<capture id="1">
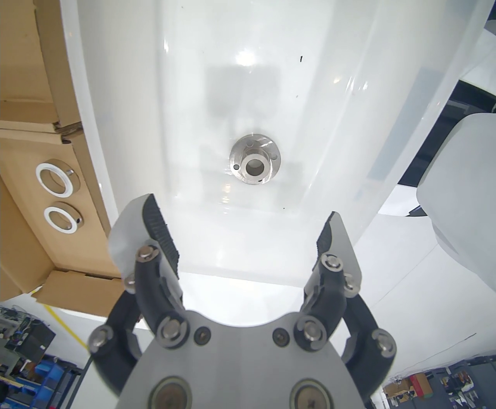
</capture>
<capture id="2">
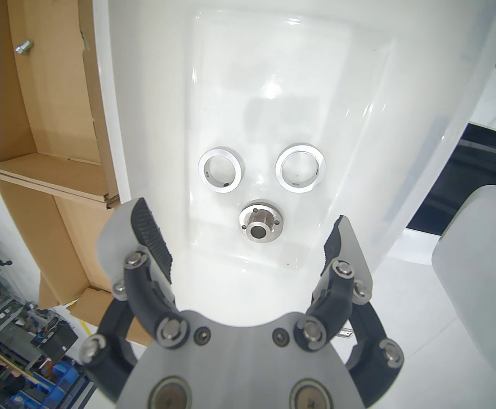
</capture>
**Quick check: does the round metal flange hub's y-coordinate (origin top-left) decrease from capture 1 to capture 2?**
no

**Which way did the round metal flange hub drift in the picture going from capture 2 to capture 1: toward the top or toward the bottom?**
toward the top

